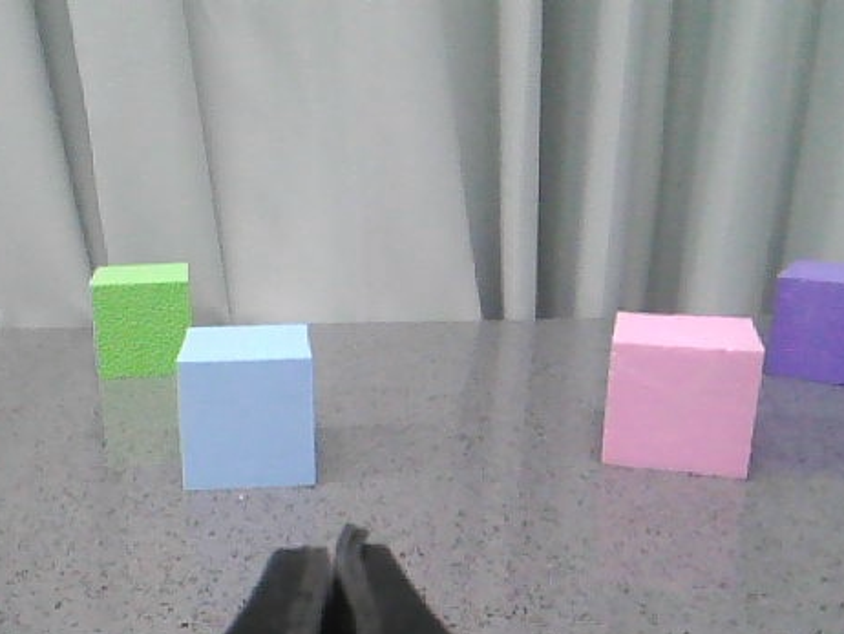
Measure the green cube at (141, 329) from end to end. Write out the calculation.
Physical size ≈ 7.1 cm
Endpoints: (139, 266), (144, 375)
Size in pixels = √((144 - 139)² + (375 - 266)²) = 109 px
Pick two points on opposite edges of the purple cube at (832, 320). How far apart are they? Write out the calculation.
Physical size ≈ 7.3 cm
Endpoints: (824, 382), (841, 263)
Size in pixels = √((841 - 824)² + (382 - 263)²) = 120 px
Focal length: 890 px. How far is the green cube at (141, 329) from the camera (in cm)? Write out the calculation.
Depth = focal length · physical size / size in pixels = 890 · 7.1 / 109 = 58.0 cm
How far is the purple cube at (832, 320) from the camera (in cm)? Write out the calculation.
Depth = focal length · physical size / size in pixels = 890 · 7.3 / 120 = 54.1 cm
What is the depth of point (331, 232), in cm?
68.5
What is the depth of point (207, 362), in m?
0.388
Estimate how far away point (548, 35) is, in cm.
66.9
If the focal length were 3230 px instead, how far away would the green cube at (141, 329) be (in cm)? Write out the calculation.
Depth = focal length · physical size / size in pixels = 3230 · 7.1 / 109 = 210.4 cm
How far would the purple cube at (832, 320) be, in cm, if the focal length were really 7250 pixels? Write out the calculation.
Depth = focal length · physical size / size in pixels = 7250 · 7.3 / 120 = 441.0 cm
